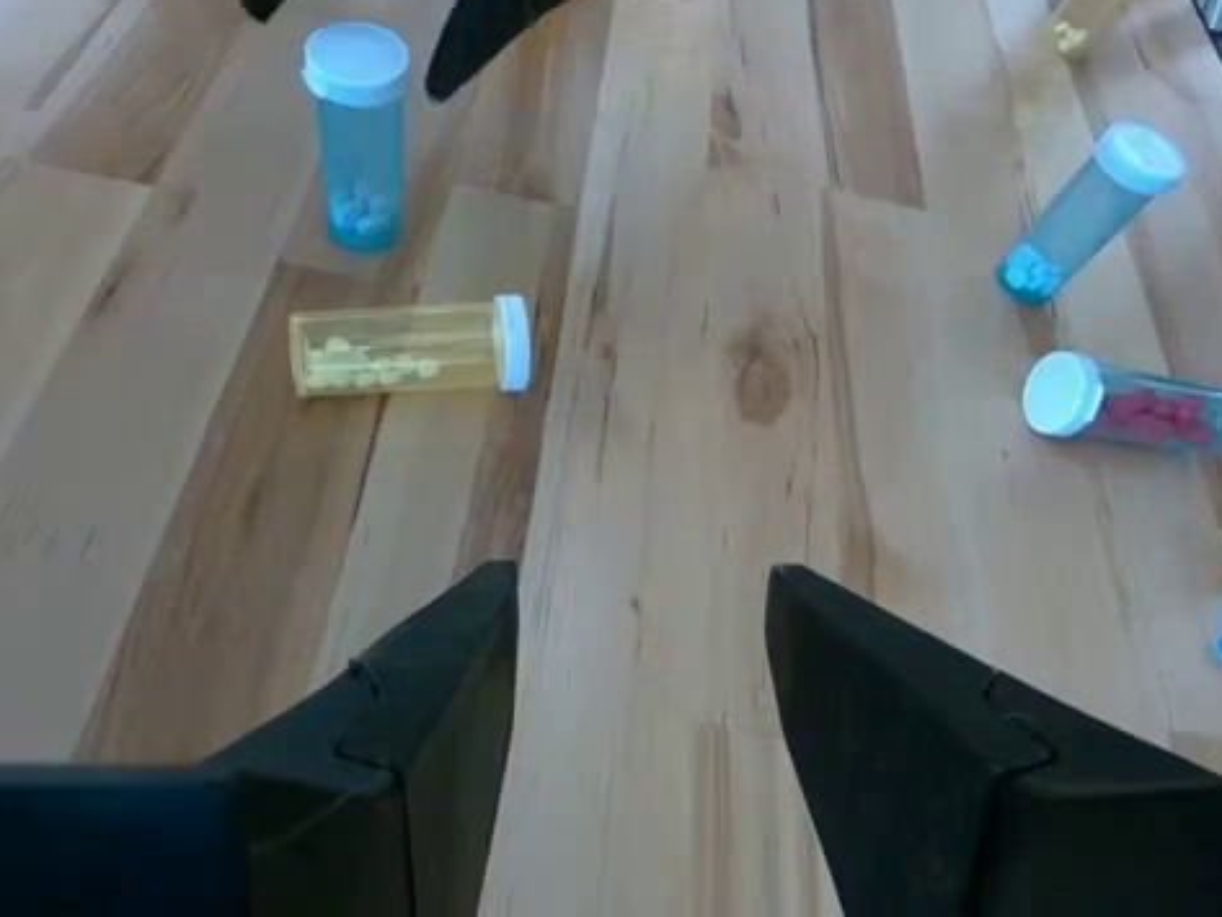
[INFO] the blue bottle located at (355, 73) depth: 21.5 cm
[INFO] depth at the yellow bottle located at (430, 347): 24.0 cm
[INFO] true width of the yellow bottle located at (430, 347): 2.4 cm
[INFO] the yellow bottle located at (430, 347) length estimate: 6.5 cm
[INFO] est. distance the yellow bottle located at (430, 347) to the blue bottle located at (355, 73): 7.4 cm
